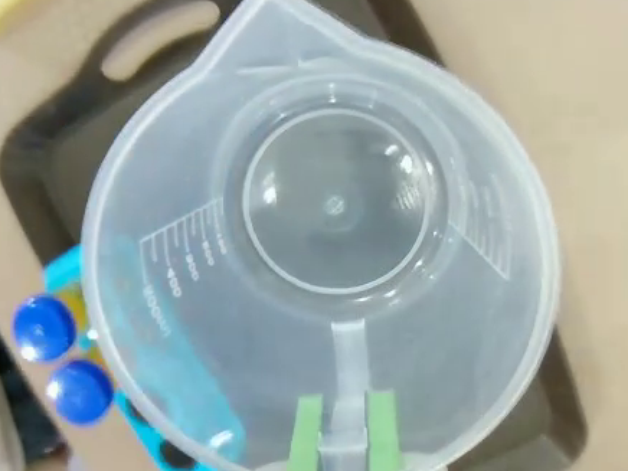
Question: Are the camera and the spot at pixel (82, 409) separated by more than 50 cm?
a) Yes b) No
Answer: b)

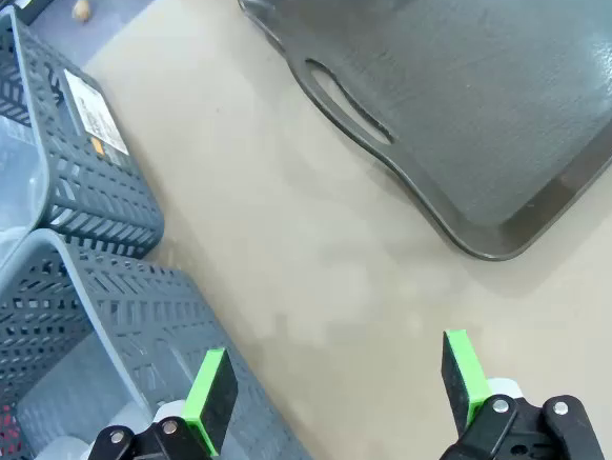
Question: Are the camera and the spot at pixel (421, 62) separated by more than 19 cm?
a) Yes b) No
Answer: a)

